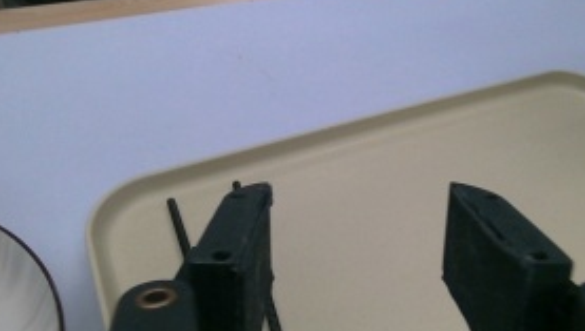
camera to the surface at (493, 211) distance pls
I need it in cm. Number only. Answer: 8.7
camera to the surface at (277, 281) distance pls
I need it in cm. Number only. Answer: 21.3
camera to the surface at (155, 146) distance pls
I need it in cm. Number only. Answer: 28.1
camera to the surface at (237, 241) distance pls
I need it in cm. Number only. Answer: 7.8
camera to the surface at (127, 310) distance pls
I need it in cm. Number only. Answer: 6.6
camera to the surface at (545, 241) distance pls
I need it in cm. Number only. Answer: 7.4
